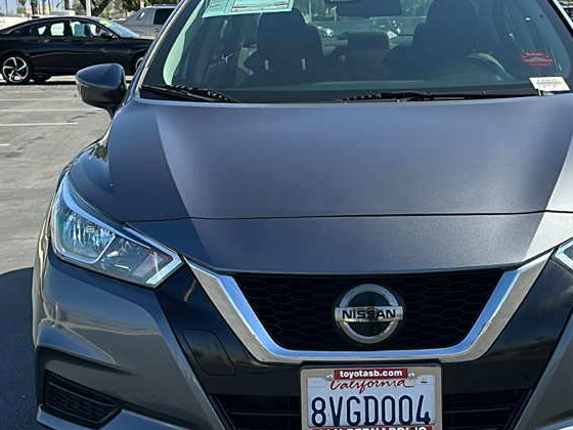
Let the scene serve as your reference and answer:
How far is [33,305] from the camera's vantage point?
3621 mm

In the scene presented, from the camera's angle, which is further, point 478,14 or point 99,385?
point 478,14

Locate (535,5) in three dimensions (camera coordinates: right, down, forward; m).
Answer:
(1.00, -0.84, 5.07)

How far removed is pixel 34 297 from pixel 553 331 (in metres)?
1.48

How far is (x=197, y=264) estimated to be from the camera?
10.7ft

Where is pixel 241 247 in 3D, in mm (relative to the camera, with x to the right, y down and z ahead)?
(-111, 82, 3242)

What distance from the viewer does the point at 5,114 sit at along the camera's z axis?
64.0ft

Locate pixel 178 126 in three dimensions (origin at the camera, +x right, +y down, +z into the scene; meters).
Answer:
(-0.34, -0.28, 4.11)

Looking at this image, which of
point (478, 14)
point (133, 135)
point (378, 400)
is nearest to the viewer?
point (378, 400)

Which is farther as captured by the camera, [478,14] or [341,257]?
[478,14]

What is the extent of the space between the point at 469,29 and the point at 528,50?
26 centimetres

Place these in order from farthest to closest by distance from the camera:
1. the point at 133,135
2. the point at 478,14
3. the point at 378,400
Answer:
1. the point at 478,14
2. the point at 133,135
3. the point at 378,400

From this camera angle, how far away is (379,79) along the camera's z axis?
4.51m

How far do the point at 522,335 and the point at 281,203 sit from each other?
732mm

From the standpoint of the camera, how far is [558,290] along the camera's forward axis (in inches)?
125

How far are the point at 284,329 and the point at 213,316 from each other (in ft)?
0.59

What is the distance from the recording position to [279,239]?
325cm

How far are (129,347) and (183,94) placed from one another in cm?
146

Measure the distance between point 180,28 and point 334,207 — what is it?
1.91m

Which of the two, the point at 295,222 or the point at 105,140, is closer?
the point at 295,222

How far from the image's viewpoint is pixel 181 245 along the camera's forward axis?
3.32 metres

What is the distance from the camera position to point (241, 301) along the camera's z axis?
10.4ft

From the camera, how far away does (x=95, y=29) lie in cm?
2927
